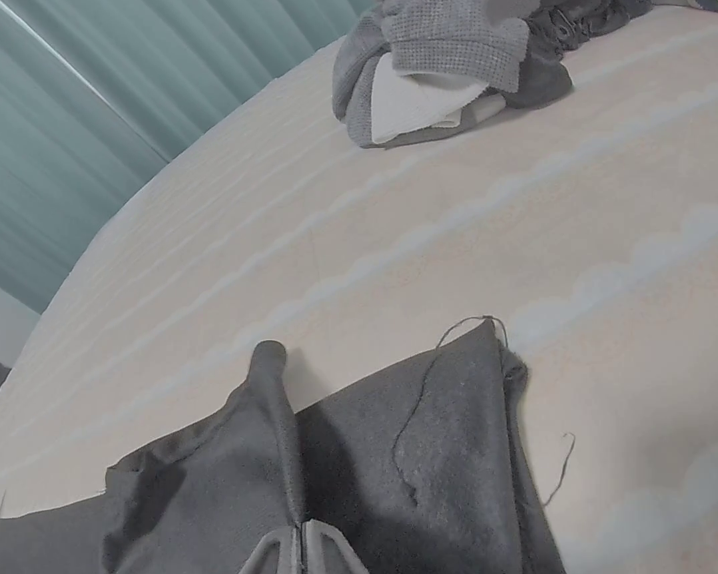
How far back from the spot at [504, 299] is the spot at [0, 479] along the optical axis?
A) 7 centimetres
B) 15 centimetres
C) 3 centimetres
B)
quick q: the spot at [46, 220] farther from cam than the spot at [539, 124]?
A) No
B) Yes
B)
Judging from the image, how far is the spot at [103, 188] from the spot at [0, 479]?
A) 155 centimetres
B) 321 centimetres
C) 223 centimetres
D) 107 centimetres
A)
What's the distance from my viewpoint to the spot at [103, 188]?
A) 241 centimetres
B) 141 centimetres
B)
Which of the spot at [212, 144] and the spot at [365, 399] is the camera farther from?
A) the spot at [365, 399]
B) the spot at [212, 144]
B)
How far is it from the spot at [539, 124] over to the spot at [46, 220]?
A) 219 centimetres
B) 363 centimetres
A)
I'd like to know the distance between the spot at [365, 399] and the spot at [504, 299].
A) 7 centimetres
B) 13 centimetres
A)
